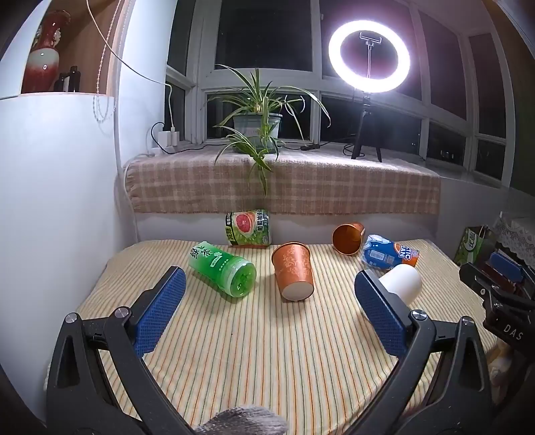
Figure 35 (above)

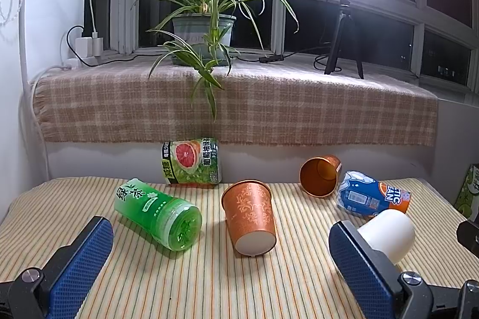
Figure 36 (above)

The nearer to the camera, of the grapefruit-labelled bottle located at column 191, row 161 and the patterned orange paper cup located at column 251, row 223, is the patterned orange paper cup.
